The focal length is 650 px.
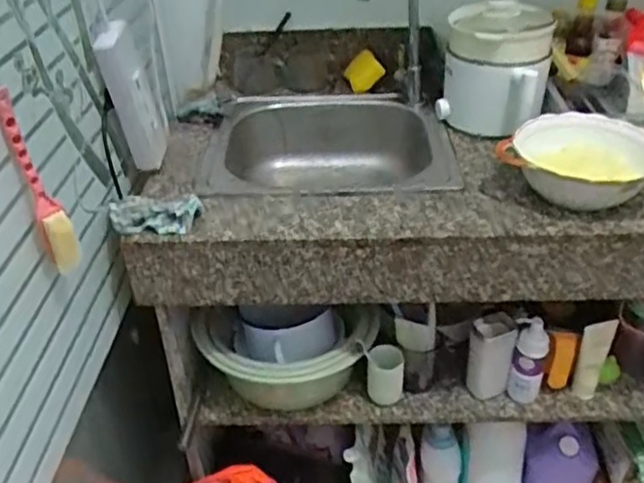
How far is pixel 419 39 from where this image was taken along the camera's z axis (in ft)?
3.870

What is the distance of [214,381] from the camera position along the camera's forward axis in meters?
1.036

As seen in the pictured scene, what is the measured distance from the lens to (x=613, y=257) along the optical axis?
0.887 meters

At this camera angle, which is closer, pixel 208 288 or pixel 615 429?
pixel 208 288

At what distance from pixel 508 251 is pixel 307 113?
0.533 metres

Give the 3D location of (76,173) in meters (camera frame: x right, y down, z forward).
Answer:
(-0.314, -0.086, 0.831)

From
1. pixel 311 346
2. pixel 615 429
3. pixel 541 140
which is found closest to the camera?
pixel 541 140

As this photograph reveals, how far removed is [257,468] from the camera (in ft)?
3.799

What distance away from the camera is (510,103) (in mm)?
1038

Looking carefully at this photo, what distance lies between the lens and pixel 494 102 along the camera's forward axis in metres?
1.077

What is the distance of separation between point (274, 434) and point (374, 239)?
530 mm

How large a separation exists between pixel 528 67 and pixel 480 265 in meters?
0.352

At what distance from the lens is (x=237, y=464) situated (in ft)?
3.763

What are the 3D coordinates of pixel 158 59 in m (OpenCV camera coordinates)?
(-0.303, -0.338, 1.206)

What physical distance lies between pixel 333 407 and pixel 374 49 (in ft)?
2.299

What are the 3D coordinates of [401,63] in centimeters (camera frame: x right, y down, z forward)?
(14.7, -33.1, 120.6)

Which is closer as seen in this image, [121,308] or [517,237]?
[517,237]

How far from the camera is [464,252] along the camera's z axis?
34.71 inches

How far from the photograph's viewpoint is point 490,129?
110.5 cm

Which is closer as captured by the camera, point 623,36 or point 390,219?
point 390,219

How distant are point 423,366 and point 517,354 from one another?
0.162 meters

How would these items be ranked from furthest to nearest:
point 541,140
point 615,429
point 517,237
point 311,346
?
1. point 615,429
2. point 311,346
3. point 541,140
4. point 517,237

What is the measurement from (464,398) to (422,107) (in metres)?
0.536
